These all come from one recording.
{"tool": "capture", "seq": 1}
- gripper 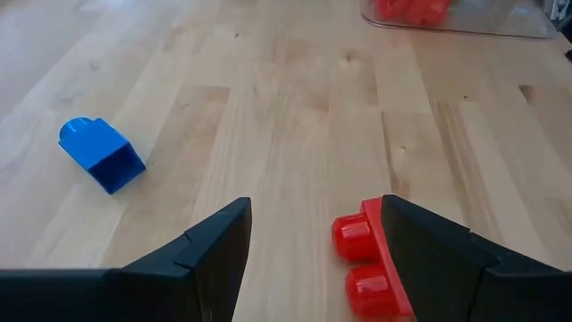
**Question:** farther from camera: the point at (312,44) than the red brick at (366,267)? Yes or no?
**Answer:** yes

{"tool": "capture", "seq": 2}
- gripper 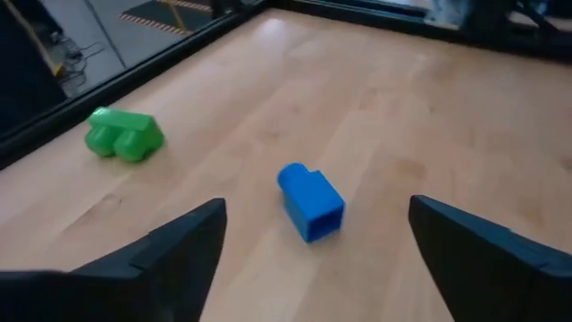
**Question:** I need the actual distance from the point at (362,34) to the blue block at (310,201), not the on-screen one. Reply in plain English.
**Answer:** Straight-line distance, the point at (362,34) to the blue block at (310,201): 37.3 cm.

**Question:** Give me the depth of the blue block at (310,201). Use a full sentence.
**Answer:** In this image, the depth of the blue block at (310,201) is roughly 20.7 cm.

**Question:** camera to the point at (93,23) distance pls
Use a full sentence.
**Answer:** From the viewpoint of this photo, the point at (93,23) is 279.7 cm away.

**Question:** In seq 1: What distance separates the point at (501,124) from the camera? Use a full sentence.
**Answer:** The z-distance from the camera to the point at (501,124) is 25.5 cm.

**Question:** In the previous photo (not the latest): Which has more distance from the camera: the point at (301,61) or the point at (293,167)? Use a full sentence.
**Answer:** Of the point at (293,167) and the point at (301,61), the one sitting further away is the point at (301,61).

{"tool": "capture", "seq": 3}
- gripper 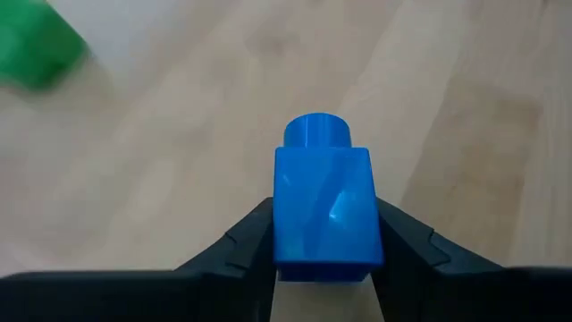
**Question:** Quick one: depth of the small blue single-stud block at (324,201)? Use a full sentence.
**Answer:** From where the picture was taken, the small blue single-stud block at (324,201) is about 8.6 cm away.

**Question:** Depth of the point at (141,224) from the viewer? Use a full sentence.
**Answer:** Along the camera's viewing axis, the point at (141,224) is 12.4 cm out.

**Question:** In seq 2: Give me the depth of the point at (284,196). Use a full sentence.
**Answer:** The point at (284,196) has a depth from the camera of 22.8 cm.

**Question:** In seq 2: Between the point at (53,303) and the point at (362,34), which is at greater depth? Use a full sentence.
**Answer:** Ranking the point at (53,303) and the point at (362,34) by depth, the farther comes out as the point at (362,34).

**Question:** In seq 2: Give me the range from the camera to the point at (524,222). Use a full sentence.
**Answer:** From where the picture was taken, the point at (524,222) is about 23.0 cm away.

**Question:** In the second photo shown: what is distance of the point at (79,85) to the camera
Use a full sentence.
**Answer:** The camera sees the point at (79,85) at a depth of 203.5 cm.

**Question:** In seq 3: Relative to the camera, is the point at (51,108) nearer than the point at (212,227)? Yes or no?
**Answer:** no

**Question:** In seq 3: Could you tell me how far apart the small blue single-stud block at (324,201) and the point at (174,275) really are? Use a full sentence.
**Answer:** The point at (174,275) lies at a distance from the small blue single-stud block at (324,201) of about 5.6 cm.

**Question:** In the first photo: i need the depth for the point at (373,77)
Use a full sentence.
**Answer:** In camera coordinates, the point at (373,77) has a depth of 29.2 cm.

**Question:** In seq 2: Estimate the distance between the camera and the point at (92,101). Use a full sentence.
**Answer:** Looking through the camera, the point at (92,101) is about 32.7 cm away.

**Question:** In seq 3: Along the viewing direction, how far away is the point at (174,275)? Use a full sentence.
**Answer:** The z-distance from the camera to the point at (174,275) is 3.7 cm.

